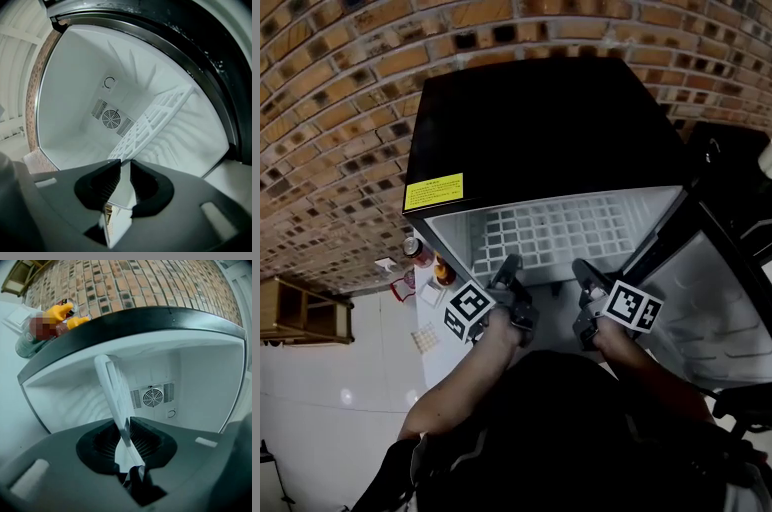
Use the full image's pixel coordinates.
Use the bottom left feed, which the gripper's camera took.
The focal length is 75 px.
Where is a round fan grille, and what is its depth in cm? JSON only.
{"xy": [153, 397], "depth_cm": 29.5}
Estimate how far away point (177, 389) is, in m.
0.279
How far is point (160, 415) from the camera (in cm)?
32.7
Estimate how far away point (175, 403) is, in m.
0.301
